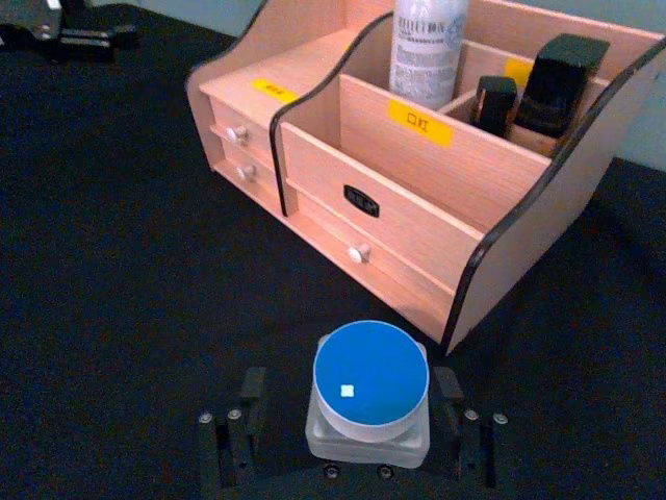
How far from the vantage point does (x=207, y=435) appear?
0.419 feet

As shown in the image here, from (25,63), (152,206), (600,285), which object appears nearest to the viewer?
(600,285)

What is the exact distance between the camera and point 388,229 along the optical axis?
0.814 feet

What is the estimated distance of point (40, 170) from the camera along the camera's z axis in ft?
1.344

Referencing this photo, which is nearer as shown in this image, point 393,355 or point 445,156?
point 393,355

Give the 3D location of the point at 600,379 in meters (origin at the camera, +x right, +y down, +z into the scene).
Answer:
(0.158, 0.076, 0.238)

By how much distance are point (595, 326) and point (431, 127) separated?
165 millimetres

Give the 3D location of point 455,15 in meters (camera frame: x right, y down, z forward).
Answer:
(0.072, -0.136, 0.236)

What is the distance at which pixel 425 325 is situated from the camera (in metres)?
0.262

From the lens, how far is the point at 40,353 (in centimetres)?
26.9

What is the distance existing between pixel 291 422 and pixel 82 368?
142 millimetres

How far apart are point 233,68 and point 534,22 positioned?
0.236 meters

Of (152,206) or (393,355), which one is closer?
(393,355)

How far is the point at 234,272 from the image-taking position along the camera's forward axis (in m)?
0.311

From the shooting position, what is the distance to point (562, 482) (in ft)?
0.671

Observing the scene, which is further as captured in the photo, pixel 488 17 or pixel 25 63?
pixel 25 63

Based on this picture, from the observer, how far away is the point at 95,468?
8.70 inches

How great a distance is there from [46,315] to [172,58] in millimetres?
437

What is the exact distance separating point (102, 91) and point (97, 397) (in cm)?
43.3

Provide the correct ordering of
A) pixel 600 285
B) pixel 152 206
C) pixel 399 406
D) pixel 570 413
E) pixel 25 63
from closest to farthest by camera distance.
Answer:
pixel 399 406 → pixel 570 413 → pixel 600 285 → pixel 152 206 → pixel 25 63

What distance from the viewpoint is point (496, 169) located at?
0.770 feet

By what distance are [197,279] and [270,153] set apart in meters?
0.111

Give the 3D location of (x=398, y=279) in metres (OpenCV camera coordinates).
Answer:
(0.046, 0.020, 0.283)
